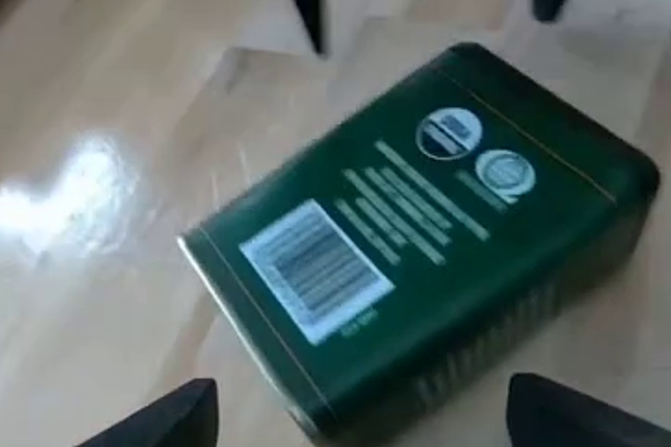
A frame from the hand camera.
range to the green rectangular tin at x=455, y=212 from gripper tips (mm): 39
